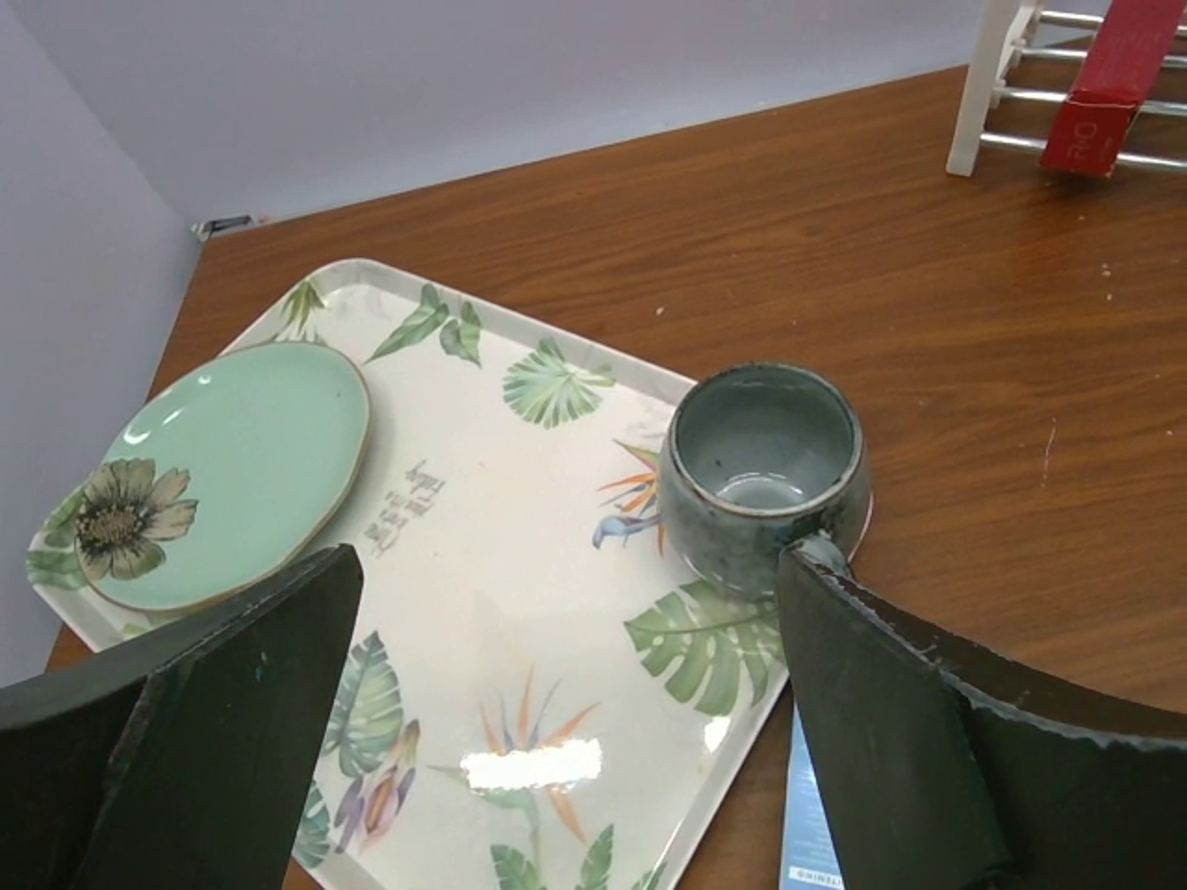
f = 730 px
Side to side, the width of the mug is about 4 inches.
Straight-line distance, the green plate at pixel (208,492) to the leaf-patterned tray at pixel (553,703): 11 inches.
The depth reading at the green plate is 18 inches.
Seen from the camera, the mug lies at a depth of 15 inches.
